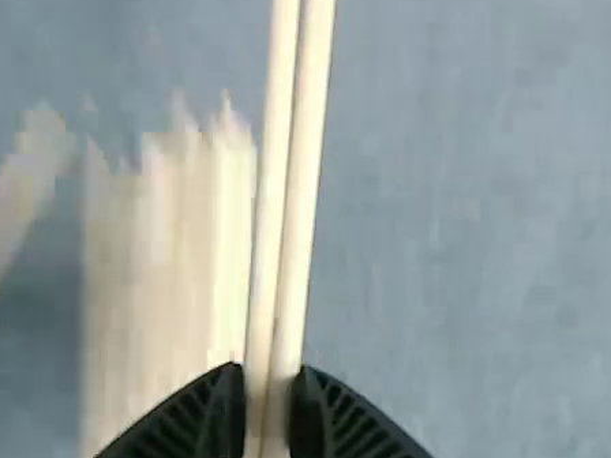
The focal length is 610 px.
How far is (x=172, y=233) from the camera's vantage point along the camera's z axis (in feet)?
0.788

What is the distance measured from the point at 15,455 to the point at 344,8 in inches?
8.88

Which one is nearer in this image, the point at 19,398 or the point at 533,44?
the point at 19,398

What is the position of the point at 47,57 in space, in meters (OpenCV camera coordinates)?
(-0.107, -0.071, 0.261)

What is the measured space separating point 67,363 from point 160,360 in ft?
0.110

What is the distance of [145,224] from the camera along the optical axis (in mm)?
241

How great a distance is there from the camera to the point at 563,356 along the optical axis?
24.2cm

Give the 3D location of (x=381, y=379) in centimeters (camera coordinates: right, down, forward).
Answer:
(2.9, 5.8, 23.3)

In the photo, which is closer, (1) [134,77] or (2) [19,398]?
(2) [19,398]

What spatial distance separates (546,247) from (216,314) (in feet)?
0.455

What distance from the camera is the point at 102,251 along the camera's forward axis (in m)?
0.237

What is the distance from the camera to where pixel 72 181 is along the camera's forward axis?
0.245m

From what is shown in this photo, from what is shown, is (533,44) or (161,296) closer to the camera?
(161,296)

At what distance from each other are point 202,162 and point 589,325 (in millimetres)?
170

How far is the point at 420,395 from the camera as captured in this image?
0.232 metres

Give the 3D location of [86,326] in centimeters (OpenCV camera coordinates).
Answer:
(-8.1, 3.6, 22.8)

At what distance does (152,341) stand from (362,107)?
0.131 m

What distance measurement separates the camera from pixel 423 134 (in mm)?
268

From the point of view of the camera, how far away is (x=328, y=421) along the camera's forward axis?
108 millimetres

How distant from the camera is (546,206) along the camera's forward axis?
0.861 ft
